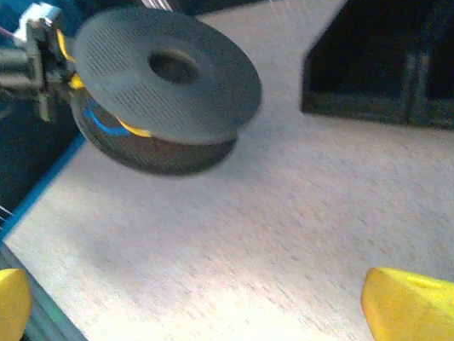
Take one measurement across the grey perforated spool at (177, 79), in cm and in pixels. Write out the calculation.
Real size: about 19.1 cm
Opposite edges: (81, 28), (250, 118)
Size in pixels = sqrt((250 - 81)^2 + (118 - 28)^2) = 191 px
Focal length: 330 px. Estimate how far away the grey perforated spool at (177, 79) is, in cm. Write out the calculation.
Distance = focal length * real size / size in pixels = 330 * 19.1 / 191 = 33.0 cm
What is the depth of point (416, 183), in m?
0.310
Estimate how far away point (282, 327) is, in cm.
29.3
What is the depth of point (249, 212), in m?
0.390
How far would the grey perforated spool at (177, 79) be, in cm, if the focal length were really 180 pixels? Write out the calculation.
Distance = focal length * real size / size in pixels = 180 * 19.1 / 191 = 18.0 cm
